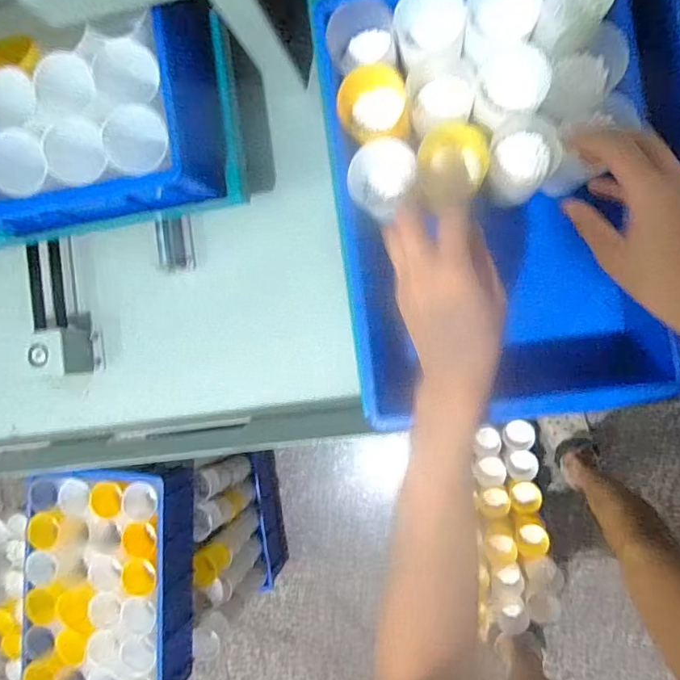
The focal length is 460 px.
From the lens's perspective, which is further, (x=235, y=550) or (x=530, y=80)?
(x=235, y=550)

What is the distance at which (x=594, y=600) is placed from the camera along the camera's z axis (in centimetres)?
101.8

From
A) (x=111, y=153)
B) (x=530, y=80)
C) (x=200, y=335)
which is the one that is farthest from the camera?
(x=200, y=335)

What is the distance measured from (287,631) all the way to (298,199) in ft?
3.580

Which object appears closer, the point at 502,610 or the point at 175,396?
the point at 175,396

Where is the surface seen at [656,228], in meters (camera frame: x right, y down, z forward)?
(0.203, -0.071, 0.269)

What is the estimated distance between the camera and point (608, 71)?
1.272ft

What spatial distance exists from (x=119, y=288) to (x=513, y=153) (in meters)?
0.520

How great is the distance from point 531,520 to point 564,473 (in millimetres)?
180

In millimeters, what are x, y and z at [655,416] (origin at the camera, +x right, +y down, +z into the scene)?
(724, 174, 973)

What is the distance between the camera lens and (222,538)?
0.939m

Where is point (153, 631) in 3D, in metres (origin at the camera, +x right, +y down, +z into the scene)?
(-0.301, 0.478, 0.797)

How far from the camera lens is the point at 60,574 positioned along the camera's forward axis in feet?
2.827

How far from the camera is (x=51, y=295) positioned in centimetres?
64.4

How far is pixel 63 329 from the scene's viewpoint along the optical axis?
621mm

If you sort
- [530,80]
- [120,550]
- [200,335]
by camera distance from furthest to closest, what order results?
[120,550], [200,335], [530,80]

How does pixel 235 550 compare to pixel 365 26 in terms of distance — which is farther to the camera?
pixel 235 550

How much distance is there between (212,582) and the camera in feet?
2.977

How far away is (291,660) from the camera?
3.912ft

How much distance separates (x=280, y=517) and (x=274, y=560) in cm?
9.8

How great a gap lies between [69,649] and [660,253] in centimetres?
103.7

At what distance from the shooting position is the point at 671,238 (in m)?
0.268

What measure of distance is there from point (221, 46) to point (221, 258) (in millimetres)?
251
